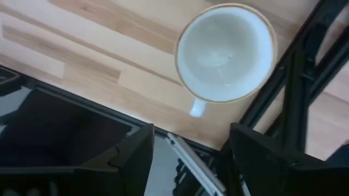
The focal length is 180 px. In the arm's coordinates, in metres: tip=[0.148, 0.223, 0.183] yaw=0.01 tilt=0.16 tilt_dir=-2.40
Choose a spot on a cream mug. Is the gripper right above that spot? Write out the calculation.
Cream mug: pixel (226, 51)
Where the gripper would land: (195, 77)
Error right in the image ~ 0.046 m
Error up in the image ~ 0.008 m
Image right, in the arm's axes = (cos(yaw), sin(yaw)) = (cos(0.01), sin(0.01)) = (1.000, 0.010)
Image up, in the arm's axes = (-sin(yaw), cos(yaw)) = (-0.010, 1.000)
Move = error right * image right + error up * image up = 0.046 * (1.000, 0.010) + 0.008 * (-0.010, 1.000) = (0.046, 0.008) m
Goal = tip + move = (0.148, 0.223) + (0.046, 0.008) = (0.194, 0.231) m
Length of the move = sqrt(0.046**2 + 0.008**2) = 0.047 m
Lined up (within 0.02 m)? 0.047 >= 0.02, so no
